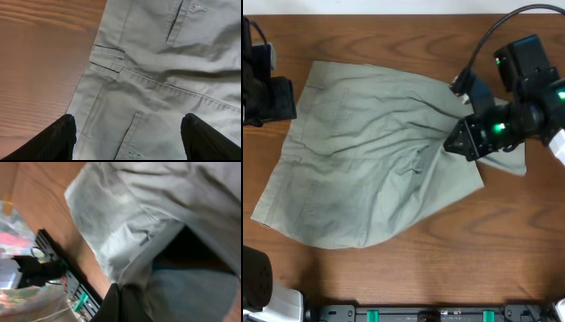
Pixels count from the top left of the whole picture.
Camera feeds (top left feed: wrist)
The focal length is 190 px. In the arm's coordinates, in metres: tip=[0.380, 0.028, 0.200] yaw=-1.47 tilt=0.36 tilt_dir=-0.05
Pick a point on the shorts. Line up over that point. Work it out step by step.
Shorts: at (221, 39)
Spot straight below the gripper: (121, 63)
Gap right in the picture ≈ 0.163 m
Gap up in the picture ≈ 0.041 m
Picture right, in the arm's axes = (cos(yaw), sin(yaw)) = (cos(-1.47), sin(-1.47)) = (0.101, -0.995)
Picture up, in the arm's axes = (-sin(yaw), cos(yaw)) = (0.995, 0.101)
Move = gap right × picture right + gap up × picture up = 0.163 × (0.101, -0.995) + 0.041 × (0.995, 0.101) = (0.057, -0.158) m
Target = tip + move = (0.380, 0.028) + (0.057, -0.158) = (0.437, -0.130) m
Length of the move = √(0.057² + (-0.158)²) = 0.168 m
Lined up already (within 0.02 m)? 0.168 ≥ 0.02, so no
